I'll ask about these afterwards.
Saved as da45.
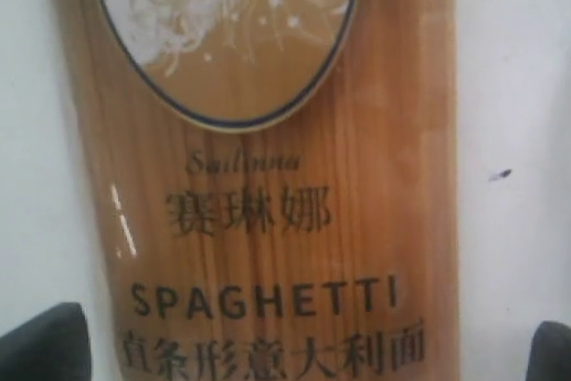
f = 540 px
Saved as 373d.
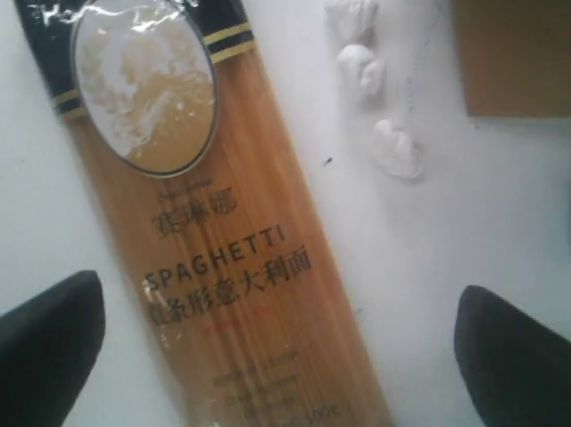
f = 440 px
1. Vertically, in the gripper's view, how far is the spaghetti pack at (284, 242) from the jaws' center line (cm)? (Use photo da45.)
Just 2.6 cm up.
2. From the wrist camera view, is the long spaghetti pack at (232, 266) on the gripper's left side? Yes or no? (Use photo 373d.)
Yes.
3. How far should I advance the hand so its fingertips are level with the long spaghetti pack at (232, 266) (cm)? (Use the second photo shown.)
5.4 cm from the fingertips.
